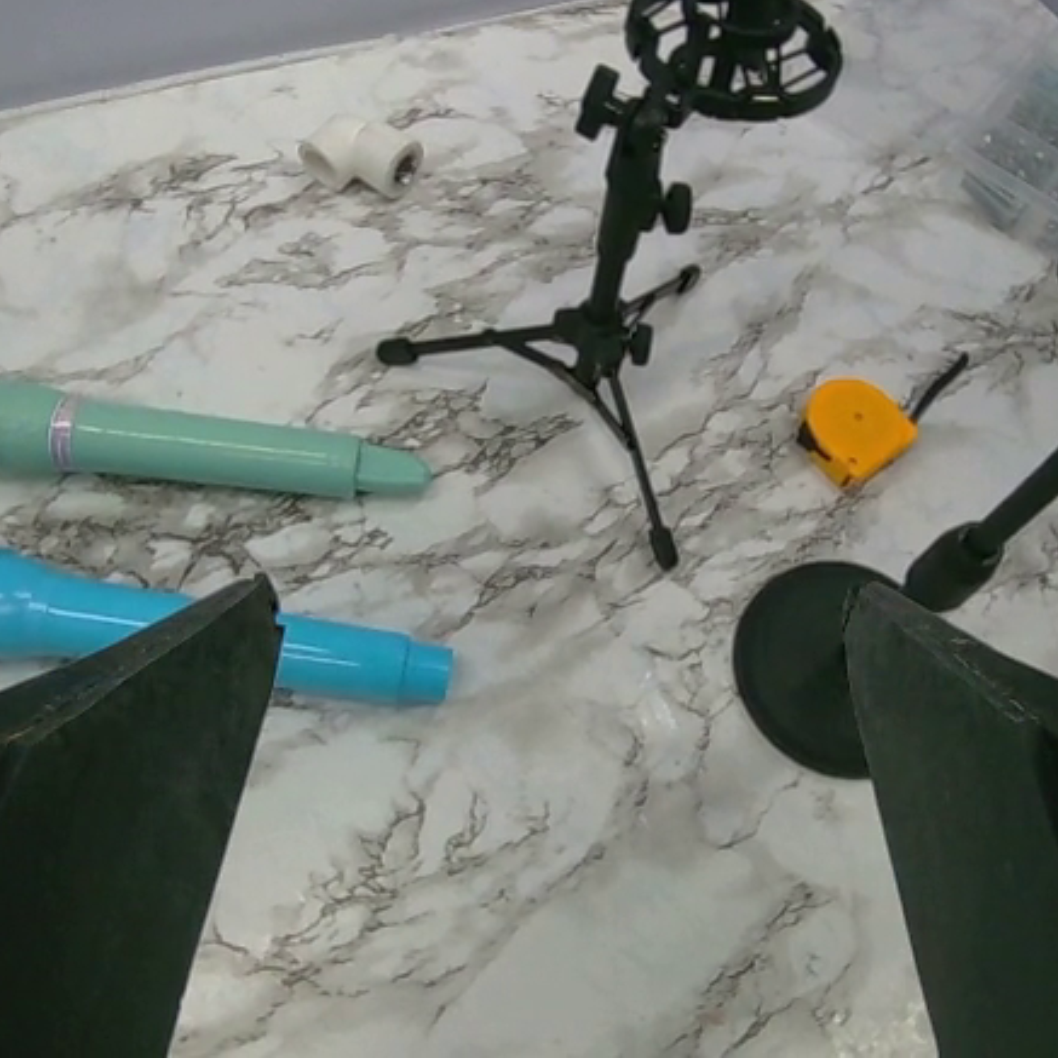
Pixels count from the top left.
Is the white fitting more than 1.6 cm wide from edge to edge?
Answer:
yes
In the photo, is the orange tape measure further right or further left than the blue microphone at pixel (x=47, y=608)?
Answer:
right
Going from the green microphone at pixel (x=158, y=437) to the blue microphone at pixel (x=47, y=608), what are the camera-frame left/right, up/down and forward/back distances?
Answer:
2.3 cm to the left, 7.5 cm down, 5.3 cm back
